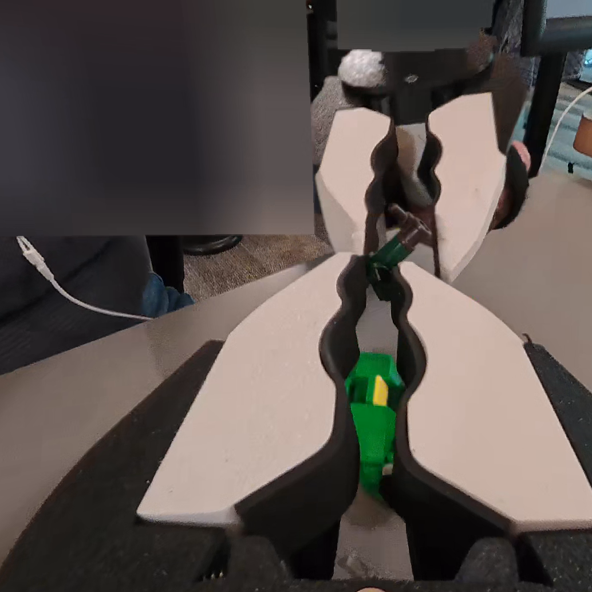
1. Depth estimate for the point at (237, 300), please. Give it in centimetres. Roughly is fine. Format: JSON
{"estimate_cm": 30}
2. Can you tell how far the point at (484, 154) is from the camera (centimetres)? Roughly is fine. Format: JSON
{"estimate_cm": 16}
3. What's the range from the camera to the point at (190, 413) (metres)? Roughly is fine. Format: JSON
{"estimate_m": 0.08}
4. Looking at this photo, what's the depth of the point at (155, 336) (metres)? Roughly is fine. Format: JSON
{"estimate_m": 0.28}
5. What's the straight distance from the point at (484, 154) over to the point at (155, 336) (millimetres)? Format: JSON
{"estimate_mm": 201}
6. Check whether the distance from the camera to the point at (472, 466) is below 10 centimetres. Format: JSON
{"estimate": true}
